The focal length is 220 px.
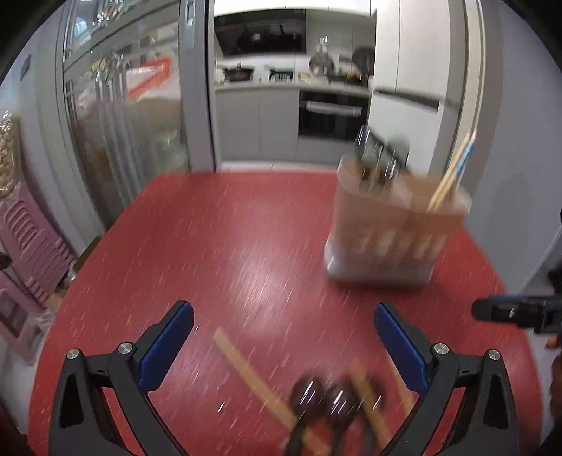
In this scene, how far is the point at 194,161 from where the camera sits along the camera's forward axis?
0.514m

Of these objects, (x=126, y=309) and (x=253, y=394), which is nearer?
(x=253, y=394)

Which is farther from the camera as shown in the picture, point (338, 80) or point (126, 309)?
point (338, 80)

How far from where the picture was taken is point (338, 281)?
0.869 ft

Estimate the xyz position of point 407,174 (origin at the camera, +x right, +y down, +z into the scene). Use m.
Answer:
(0.153, -0.080, 0.228)

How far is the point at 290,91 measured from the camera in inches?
58.44

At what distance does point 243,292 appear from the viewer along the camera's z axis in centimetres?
25.3

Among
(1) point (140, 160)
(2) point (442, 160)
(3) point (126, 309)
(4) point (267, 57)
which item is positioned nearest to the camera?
(3) point (126, 309)

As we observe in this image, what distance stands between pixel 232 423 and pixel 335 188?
456 millimetres

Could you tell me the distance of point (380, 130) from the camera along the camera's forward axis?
969 millimetres

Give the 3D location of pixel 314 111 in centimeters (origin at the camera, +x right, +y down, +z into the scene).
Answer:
(26.3, -107.5, 157.9)

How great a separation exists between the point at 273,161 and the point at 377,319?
199.7 cm

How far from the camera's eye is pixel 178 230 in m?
0.340

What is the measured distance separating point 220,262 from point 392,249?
8.56 inches

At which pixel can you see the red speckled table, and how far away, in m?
[217,246], 0.314 m

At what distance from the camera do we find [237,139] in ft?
6.006

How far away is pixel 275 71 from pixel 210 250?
2011 millimetres

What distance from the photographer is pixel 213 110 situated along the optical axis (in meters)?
0.460
